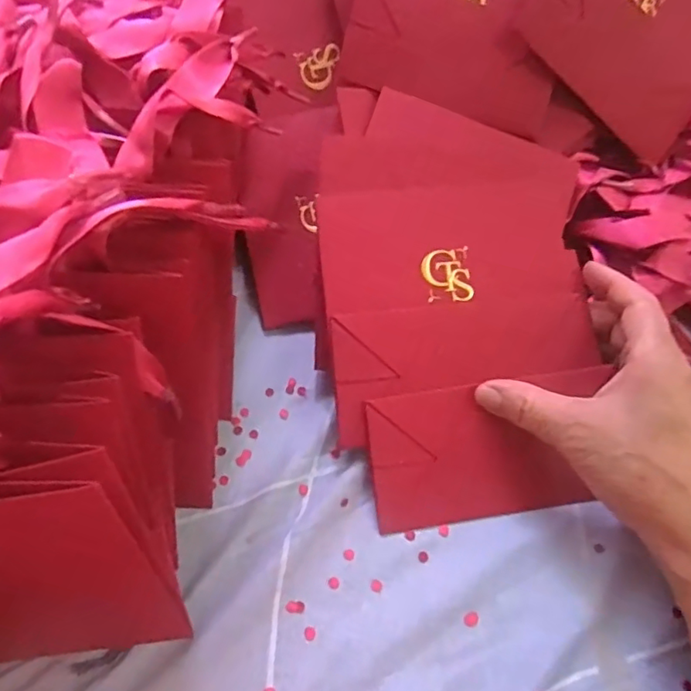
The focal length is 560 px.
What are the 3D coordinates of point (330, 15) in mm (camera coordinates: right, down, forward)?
(-10, -226, 384)

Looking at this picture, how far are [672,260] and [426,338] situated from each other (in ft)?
0.558

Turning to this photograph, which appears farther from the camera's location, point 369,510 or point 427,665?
point 369,510

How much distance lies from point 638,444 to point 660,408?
20 millimetres

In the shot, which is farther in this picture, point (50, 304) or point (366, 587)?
point (366, 587)

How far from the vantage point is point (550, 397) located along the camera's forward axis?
0.275 meters

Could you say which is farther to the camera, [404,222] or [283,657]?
[404,222]

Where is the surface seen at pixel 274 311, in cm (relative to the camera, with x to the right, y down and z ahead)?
(-4.3, -2.1, 34.4)

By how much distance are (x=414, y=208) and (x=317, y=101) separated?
124 millimetres

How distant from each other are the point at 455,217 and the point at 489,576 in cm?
19.4

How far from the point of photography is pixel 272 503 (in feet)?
0.951

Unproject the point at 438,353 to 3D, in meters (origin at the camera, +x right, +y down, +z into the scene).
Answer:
(0.050, 0.004, 0.299)

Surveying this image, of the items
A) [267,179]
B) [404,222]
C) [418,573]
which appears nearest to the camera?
[418,573]

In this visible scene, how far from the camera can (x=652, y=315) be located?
0.916ft

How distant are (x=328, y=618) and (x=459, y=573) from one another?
0.225 ft

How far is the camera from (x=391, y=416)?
0.288m

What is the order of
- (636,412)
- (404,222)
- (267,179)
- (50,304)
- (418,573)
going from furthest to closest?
(267,179), (404,222), (418,573), (636,412), (50,304)

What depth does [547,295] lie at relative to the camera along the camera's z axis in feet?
1.010

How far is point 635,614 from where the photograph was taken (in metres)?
0.271

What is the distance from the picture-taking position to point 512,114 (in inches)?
14.64

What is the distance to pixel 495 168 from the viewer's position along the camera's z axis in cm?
33.7

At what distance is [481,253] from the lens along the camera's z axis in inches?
12.39

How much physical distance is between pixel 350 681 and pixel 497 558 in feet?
0.302
